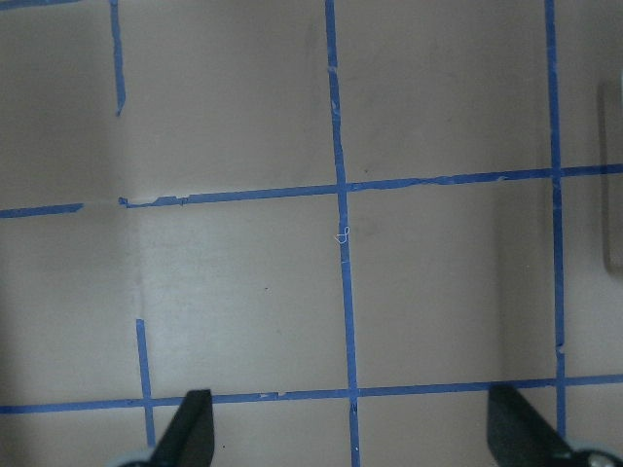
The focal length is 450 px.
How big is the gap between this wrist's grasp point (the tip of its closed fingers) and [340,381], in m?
0.387

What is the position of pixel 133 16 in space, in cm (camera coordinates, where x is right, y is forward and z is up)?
(-20.2, 50.8, 24.5)

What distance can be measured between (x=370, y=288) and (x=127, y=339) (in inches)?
11.54

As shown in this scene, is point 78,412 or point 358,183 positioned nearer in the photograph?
point 358,183

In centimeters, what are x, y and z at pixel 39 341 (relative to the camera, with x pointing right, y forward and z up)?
(-32.8, 54.1, -13.0)

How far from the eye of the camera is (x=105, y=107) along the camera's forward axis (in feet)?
1.696

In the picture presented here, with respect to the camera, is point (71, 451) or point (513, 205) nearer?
point (513, 205)

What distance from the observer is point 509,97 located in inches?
19.56

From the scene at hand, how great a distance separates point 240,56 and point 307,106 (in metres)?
0.092

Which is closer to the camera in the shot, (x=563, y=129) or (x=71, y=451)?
(x=563, y=129)

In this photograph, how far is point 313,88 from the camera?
0.505 metres

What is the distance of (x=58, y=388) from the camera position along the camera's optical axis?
0.544 meters

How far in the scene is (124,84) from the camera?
0.514 meters

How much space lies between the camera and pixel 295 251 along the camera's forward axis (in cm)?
52.0

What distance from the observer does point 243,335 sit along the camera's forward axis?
53.0 cm

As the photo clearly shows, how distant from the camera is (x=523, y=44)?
492 millimetres

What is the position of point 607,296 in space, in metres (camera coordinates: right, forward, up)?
(0.331, 0.508, -0.071)

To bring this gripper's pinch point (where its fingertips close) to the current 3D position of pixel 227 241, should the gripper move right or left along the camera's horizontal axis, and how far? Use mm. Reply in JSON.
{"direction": "left", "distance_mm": 111}

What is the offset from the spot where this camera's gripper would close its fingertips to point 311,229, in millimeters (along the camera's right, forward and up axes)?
(-15, 357, 63)

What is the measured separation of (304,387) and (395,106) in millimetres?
339

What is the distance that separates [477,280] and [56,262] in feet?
1.604

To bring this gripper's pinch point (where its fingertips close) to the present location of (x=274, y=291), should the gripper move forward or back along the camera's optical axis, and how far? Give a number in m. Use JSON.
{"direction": "forward", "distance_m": 0.364}

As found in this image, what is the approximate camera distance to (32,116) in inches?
20.51

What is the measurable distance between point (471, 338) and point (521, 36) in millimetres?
339

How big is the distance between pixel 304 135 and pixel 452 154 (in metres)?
0.166
